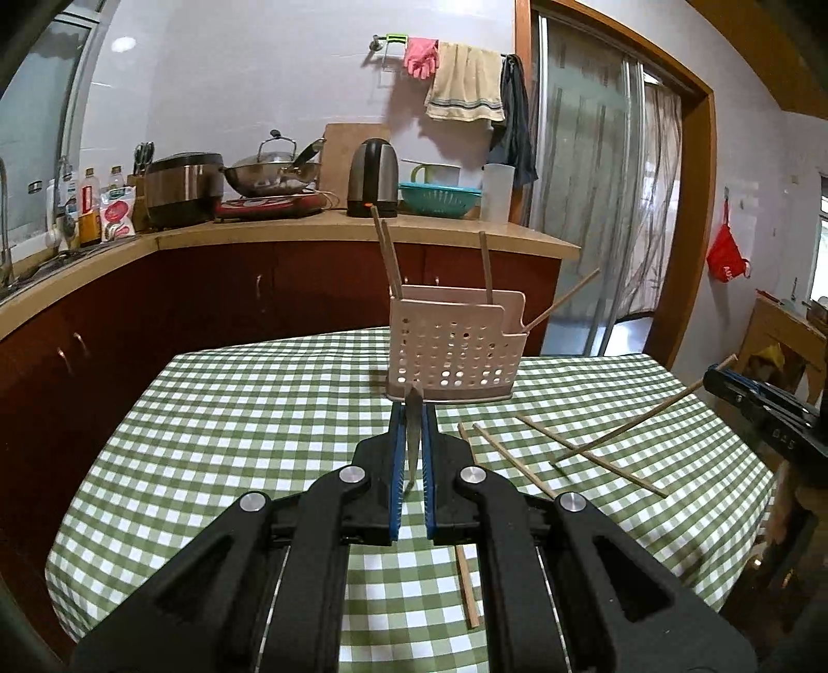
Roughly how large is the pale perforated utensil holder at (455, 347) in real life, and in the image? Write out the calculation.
Physical size ≈ 17.7 cm
Edges: (390, 342), (523, 348)
Apparent size = √((523 − 390)² + (348 − 342)²) = 133 px
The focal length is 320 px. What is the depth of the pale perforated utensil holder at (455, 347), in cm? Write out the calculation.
Depth = focal length × physical size ÷ apparent size = 320 × 17.7 ÷ 133 = 42.6 cm
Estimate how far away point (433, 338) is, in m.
0.389
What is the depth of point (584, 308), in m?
1.705
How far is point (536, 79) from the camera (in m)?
1.051
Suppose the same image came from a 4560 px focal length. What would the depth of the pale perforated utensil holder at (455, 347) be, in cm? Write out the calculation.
Depth = focal length × physical size ÷ apparent size = 4560 × 17.7 ÷ 133 = 606.9 cm
